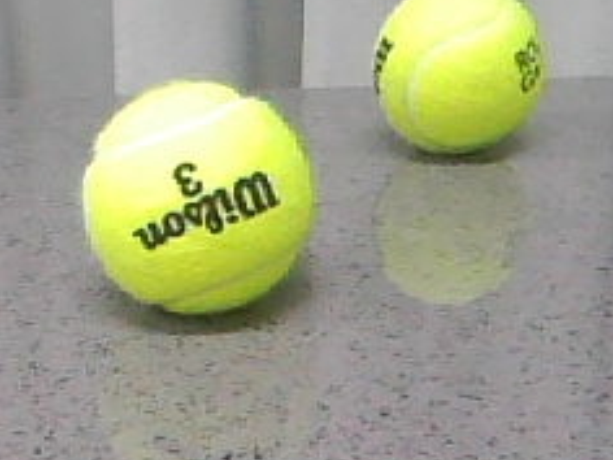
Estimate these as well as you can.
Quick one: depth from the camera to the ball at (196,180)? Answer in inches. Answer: 14.1 inches from the camera.
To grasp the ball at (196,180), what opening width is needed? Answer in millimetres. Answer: Around 67 millimetres across.
